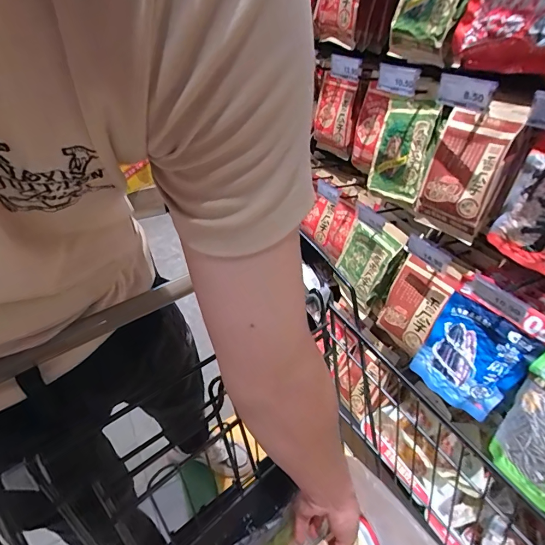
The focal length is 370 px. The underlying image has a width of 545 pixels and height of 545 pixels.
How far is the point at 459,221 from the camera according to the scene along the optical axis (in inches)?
27.05

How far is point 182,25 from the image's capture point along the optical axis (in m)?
0.13

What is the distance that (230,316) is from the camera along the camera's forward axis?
0.23m

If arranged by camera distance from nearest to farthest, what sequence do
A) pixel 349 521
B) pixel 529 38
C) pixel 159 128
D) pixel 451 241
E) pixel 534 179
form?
pixel 159 128 < pixel 349 521 < pixel 529 38 < pixel 534 179 < pixel 451 241

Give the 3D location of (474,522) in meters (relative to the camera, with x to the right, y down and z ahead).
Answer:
(0.469, 0.582, 0.851)

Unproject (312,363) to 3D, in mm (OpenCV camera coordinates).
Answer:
(31, 70, 282)

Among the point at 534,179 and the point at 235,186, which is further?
the point at 534,179

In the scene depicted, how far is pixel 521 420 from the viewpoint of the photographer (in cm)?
63.4

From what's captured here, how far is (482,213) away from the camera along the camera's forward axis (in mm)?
672

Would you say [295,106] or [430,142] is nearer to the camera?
[295,106]

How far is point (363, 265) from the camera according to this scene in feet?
3.13

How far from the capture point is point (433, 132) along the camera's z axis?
0.73 meters

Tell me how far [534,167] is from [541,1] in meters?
0.24

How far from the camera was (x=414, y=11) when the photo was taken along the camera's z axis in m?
0.69

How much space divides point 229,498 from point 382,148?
752 mm

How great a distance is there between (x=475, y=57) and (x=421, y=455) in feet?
2.84

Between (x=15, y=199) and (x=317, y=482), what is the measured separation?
1.182ft

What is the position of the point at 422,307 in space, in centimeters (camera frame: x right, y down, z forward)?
(33.3, 7.7, 81.3)

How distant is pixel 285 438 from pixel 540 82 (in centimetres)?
59.8

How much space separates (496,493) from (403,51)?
3.246 feet

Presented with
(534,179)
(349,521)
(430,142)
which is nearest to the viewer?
(349,521)

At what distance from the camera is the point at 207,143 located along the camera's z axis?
0.16m

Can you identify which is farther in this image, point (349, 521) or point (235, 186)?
point (349, 521)
